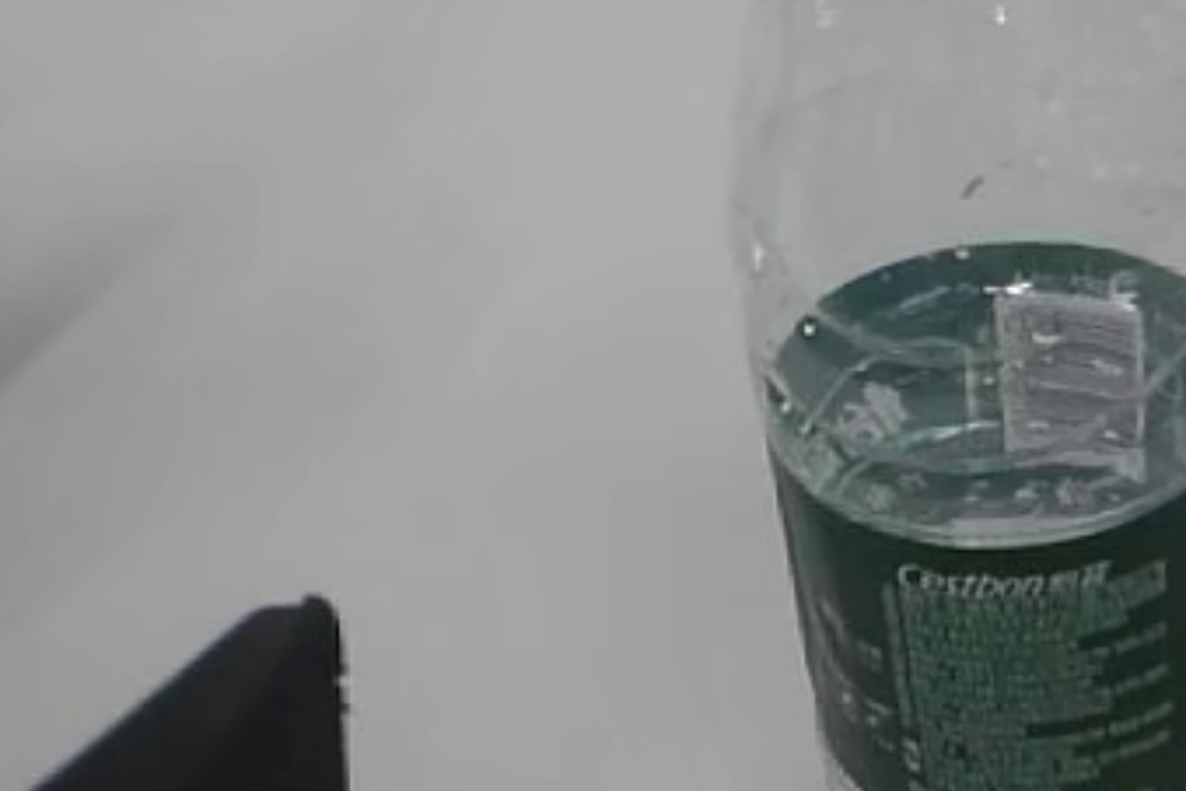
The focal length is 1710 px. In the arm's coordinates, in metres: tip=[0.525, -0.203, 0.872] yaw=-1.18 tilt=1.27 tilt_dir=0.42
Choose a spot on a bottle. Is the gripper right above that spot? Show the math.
Bottle: at (1093, 306)
Where the gripper would land: below the picture
Offset right in the picture ≈ 0.032 m
Offset up in the picture ≈ 0.062 m
Picture right, in the arm's axes = (cos(yaw), sin(yaw)) = (cos(-1.18), sin(-1.18)) = (0.381, -0.925)
Picture up, in the arm's axes = (-sin(yaw), cos(yaw)) = (0.925, 0.381)
Move = offset right × picture right + offset up × picture up = 0.032 × (0.381, -0.925) + 0.062 × (0.925, 0.381) = (0.070, -0.006) m
New position = tip + move = (0.525, -0.203) + (0.070, -0.006) = (0.595, -0.209) m
Distance to move = √(0.070² + (-0.006)²) = 0.070 m
Lined up (within 0.02 m)? 0.070 ≥ 0.02, so no
